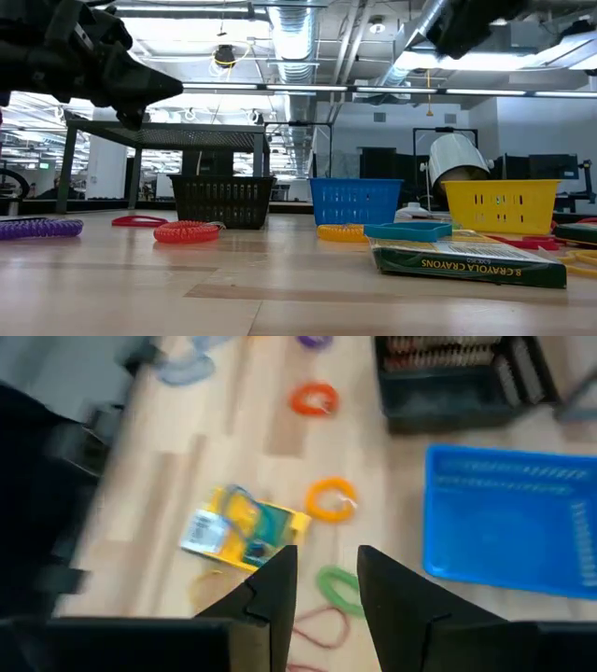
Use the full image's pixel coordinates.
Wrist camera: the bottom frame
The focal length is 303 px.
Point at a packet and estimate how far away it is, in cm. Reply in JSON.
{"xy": [241, 531], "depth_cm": 29.7}
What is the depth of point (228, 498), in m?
0.312
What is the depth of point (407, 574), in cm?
7.9
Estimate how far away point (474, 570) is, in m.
0.269
